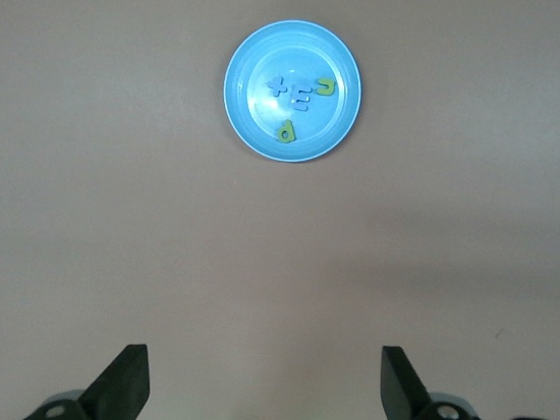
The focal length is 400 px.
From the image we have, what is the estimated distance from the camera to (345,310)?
645mm

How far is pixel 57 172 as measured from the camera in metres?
0.637

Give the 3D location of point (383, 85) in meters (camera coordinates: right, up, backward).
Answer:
(0.155, 0.186, -0.590)

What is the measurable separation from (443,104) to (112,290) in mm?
608

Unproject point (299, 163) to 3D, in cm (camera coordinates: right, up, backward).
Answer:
(3.1, 7.2, -61.4)

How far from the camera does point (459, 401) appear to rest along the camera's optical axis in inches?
25.91

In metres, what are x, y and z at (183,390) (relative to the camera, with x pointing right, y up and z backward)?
(-0.168, -0.315, -0.684)

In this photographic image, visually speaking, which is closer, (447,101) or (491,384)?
(447,101)

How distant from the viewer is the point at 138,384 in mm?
143

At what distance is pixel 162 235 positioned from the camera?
0.643 m

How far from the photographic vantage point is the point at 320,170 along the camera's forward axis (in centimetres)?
61.4

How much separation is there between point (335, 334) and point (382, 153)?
0.306 metres

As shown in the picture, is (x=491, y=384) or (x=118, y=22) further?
(x=491, y=384)

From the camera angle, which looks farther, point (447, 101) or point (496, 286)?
point (496, 286)

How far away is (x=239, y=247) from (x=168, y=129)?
0.216m

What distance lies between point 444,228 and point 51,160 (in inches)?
24.95

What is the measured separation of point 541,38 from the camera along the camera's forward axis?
0.568m

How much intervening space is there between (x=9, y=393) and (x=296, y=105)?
71.0cm

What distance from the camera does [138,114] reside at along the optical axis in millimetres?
617

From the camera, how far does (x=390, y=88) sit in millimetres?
590

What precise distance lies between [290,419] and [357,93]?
55.7 cm
